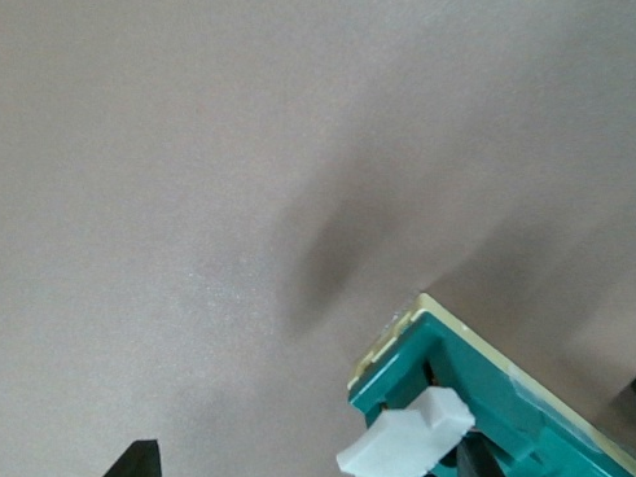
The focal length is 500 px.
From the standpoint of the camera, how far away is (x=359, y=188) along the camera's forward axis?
0.180m

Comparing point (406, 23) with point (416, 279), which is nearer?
point (406, 23)

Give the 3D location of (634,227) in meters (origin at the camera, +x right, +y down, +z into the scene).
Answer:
(0.108, -0.004, 0.166)

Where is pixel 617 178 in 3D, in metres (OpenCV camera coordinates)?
(0.100, -0.020, 0.163)

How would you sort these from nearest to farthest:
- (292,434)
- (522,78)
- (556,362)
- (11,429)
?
(522,78) → (556,362) → (292,434) → (11,429)

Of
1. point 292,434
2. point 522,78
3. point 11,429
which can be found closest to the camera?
point 522,78

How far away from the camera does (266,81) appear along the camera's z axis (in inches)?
6.93

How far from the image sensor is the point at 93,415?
0.228m

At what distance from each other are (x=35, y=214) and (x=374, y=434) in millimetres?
159

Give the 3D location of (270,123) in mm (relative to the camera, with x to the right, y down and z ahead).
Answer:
(-17, -40, 180)

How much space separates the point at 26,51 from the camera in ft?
0.620

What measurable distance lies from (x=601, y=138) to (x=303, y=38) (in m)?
0.103

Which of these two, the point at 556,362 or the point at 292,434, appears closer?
the point at 556,362

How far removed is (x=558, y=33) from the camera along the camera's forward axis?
0.156m

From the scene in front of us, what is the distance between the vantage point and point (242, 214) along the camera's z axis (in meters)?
0.190

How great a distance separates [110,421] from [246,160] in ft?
0.452

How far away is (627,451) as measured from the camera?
0.609ft

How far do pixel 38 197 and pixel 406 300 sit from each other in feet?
0.493

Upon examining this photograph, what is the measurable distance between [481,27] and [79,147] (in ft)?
0.491

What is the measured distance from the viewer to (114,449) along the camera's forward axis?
231mm

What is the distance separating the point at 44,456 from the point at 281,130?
0.642 ft

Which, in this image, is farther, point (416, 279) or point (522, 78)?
point (416, 279)

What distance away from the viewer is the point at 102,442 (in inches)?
9.11
